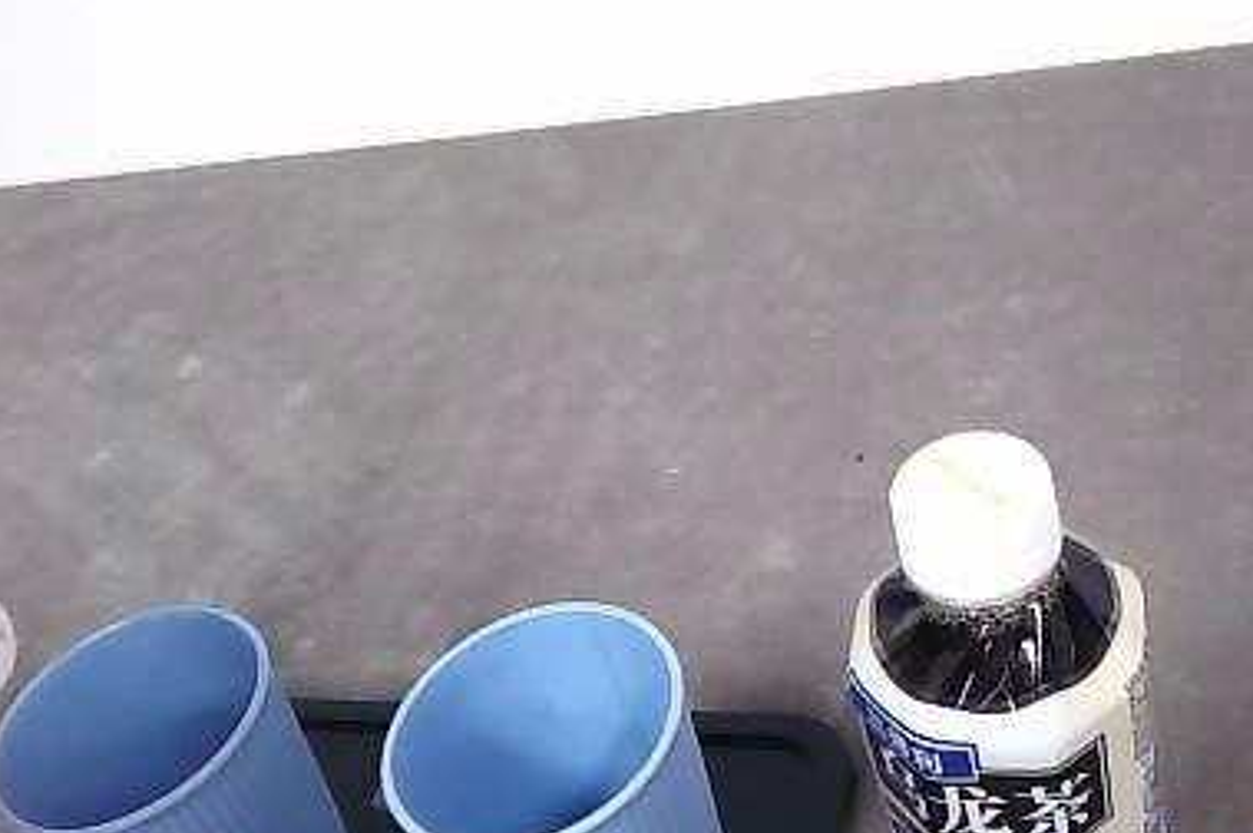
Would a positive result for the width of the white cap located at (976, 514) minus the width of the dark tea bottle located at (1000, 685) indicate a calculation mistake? Yes
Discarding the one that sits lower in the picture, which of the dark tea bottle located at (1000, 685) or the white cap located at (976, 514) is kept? The white cap
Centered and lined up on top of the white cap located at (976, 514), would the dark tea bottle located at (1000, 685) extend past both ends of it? Yes
